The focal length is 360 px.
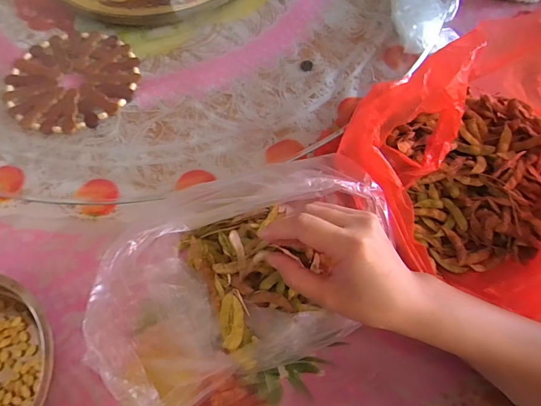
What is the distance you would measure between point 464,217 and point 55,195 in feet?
1.414

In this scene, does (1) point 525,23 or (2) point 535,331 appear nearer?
(2) point 535,331

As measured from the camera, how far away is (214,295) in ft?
1.104

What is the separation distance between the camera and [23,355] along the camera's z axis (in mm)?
340

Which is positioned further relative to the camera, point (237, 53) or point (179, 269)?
point (237, 53)

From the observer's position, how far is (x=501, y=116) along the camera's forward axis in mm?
383

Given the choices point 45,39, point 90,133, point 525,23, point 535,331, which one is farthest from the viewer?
point 45,39

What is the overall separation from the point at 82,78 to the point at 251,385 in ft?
1.320

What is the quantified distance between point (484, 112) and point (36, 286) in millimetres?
507

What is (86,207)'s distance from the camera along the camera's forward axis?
15.48 inches

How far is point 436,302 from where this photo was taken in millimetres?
256

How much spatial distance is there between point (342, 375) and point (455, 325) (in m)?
0.120

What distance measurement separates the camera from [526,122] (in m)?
0.379

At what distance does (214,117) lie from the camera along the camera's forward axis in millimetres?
432

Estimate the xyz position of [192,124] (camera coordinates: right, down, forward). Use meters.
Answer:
(-0.092, -0.092, 0.428)

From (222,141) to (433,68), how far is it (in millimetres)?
230

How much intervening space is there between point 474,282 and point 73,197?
42.1 cm

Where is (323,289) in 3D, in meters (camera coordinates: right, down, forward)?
(0.037, 0.060, 0.248)

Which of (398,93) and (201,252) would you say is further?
(201,252)

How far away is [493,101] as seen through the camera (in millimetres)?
390

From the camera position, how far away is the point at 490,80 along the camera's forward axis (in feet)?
1.345

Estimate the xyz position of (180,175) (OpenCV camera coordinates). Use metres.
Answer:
(-0.099, -0.031, 0.403)

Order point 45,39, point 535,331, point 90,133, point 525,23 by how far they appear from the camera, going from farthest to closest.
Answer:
1. point 45,39
2. point 90,133
3. point 525,23
4. point 535,331
